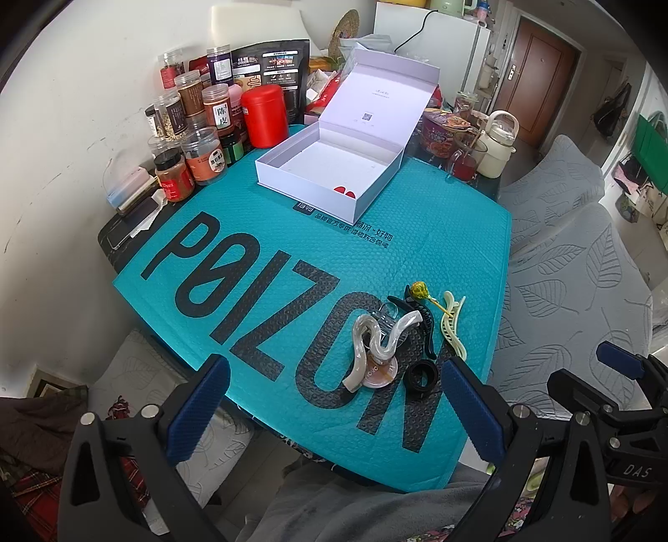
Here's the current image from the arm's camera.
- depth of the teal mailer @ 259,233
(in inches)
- 16.7in
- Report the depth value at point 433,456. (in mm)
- 247mm
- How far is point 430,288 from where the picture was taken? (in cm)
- 38.1cm
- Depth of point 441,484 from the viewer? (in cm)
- 22.3cm
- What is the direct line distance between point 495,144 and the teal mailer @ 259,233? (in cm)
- 60.4cm
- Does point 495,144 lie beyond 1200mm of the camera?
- no
